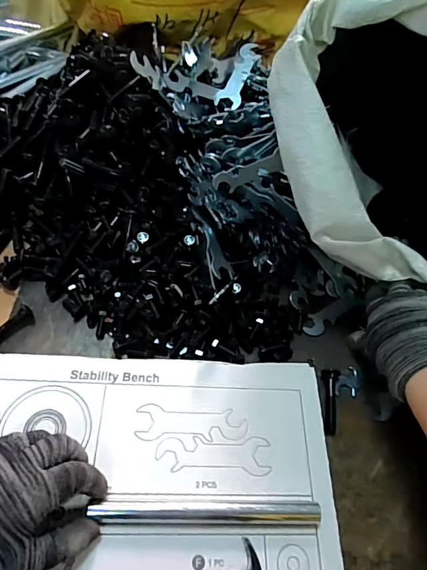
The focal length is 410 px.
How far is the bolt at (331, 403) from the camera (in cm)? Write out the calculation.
Edges: (330, 369), (330, 436)
Physical size across the line of sight: about 6.4 cm
Size in pixels = 436 - 369 = 67 px
Distance = focal length * physical size / size in pixels = 410 * 6.4 / 67 = 39.2 cm
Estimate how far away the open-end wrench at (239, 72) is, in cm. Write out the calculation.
Edges: (248, 43), (217, 105)
Physical size across the line of sight: about 7.7 cm
Size in pixels = sqrt((248 - 217)^2 + (105 - 43)^2) = 69 px
Distance = focal length * physical size / size in pixels = 410 * 7.7 / 69 = 45.8 cm
